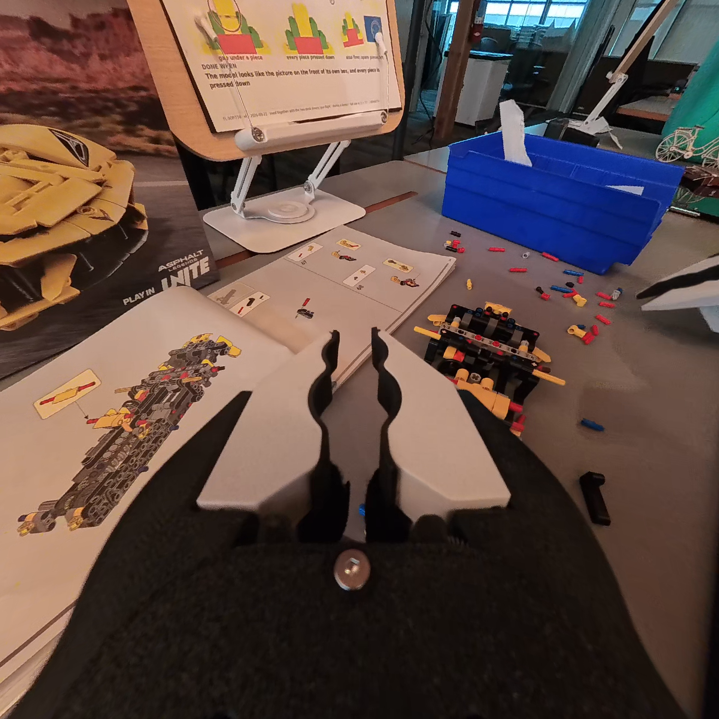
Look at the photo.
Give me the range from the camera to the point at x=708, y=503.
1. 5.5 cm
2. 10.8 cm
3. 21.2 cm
3
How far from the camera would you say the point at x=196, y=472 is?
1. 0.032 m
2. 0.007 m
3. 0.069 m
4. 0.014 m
3
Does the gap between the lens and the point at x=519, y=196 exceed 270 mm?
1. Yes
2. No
1
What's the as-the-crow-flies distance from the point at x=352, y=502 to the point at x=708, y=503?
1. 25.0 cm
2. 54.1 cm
1
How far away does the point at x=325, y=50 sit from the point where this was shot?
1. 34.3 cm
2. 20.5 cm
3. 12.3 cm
1
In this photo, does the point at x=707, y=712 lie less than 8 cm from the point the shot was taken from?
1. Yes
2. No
2
